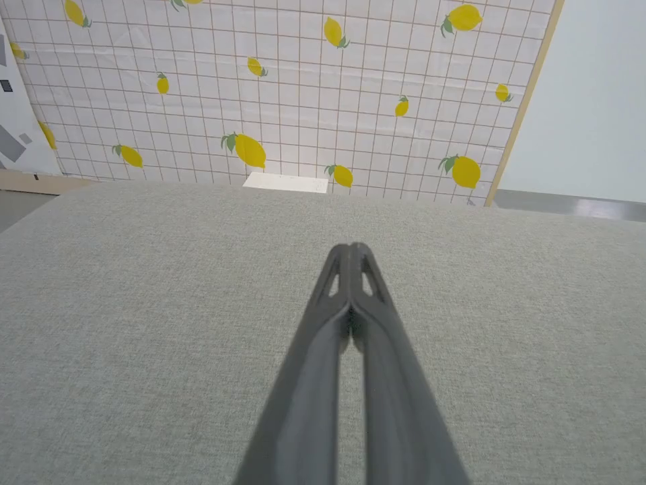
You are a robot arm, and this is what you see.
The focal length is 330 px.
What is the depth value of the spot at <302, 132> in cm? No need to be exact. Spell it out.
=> Eighty-seven centimetres.
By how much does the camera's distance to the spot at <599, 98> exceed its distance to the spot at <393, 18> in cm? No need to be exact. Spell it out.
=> Twenty centimetres.
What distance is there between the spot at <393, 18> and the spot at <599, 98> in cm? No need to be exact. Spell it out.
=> Sixty-nine centimetres.
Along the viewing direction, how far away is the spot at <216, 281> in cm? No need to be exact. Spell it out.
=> Twenty-eight centimetres.
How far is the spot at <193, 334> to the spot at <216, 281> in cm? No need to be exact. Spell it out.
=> Five centimetres.
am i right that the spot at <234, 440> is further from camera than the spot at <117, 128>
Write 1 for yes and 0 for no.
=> 0
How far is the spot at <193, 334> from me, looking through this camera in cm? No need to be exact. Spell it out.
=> Twenty-three centimetres.
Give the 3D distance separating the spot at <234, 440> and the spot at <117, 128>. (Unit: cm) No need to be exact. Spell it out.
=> Ninety-nine centimetres.
